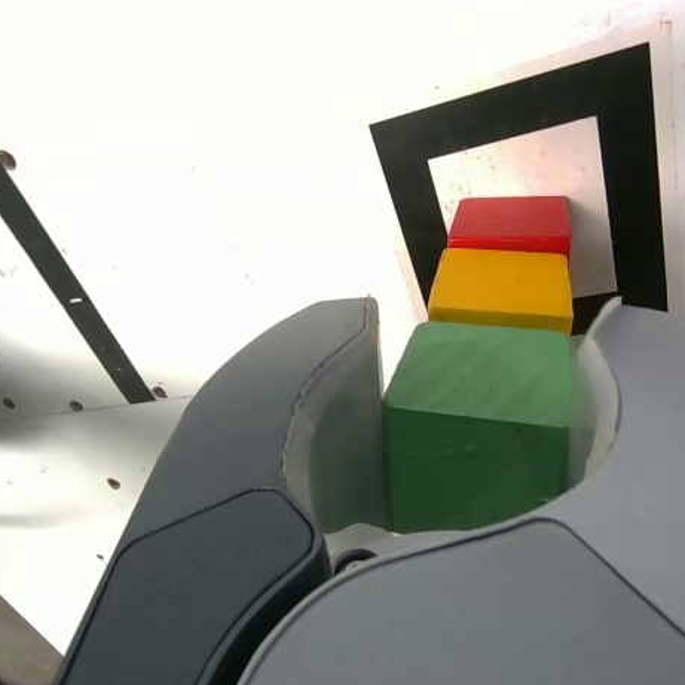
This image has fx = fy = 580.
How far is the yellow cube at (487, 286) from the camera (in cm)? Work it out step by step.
Actual size: about 4.0 cm
Endpoints: (434, 281), (571, 294)
Size in pixels = sqrt((571 - 434)^2 + (294 - 281)^2) = 138 px
Depth = focal length * actual size / size in pixels = 580 * 4.0 / 138 = 16.8 cm
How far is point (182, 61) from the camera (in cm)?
21.9
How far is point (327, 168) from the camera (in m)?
0.231
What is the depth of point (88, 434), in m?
0.362
